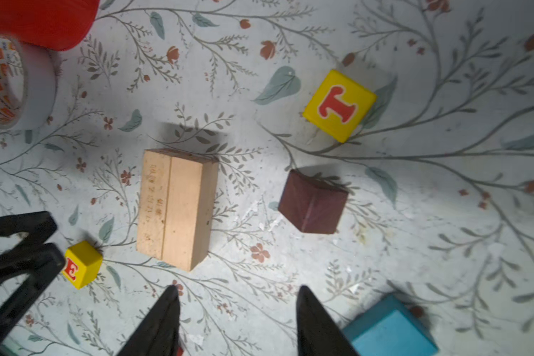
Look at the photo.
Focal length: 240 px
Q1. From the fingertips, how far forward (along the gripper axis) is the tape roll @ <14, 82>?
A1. 21.4cm.

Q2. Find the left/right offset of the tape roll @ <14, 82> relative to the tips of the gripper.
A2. 24.3cm to the left.

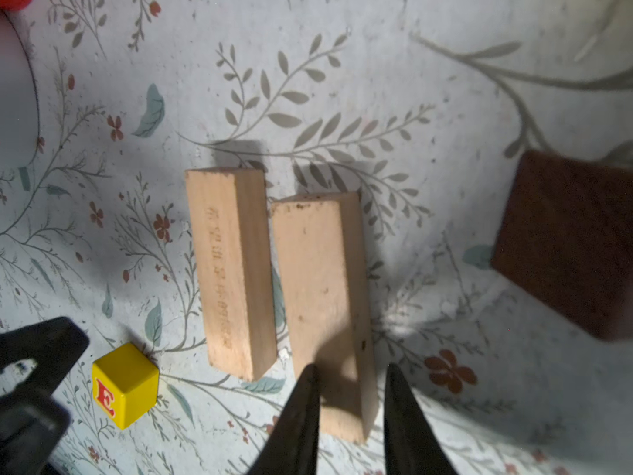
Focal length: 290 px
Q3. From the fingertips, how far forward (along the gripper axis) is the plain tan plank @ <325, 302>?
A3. 0.6cm.

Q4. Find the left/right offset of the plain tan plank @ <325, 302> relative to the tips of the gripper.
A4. 0.7cm to the left.

